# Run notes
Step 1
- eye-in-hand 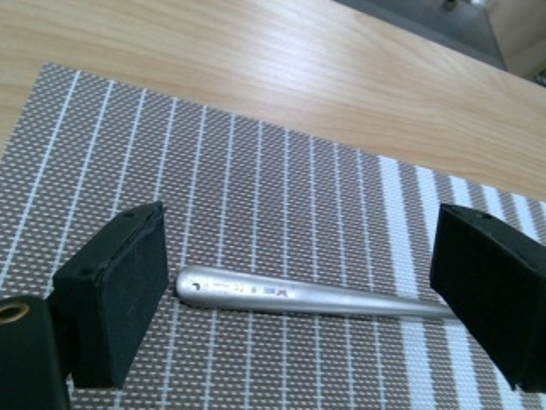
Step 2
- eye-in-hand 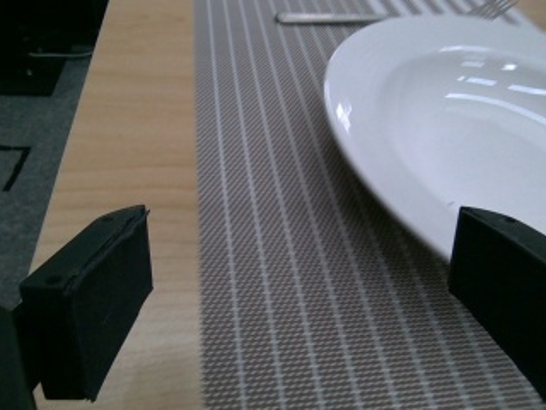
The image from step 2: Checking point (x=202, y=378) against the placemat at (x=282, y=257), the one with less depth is point (x=202, y=378).
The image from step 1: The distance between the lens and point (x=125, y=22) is 17.1 cm.
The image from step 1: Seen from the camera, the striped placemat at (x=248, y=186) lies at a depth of 15.7 cm.
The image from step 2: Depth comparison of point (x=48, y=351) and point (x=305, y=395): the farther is point (x=305, y=395).
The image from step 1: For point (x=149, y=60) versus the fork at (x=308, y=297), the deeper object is point (x=149, y=60).
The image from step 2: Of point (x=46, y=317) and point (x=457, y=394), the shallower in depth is point (x=46, y=317).
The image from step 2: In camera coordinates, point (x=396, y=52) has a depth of 20.2 cm.
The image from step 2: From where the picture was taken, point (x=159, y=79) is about 22.4 cm away.
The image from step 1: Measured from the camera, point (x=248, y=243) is 14.5 cm away.
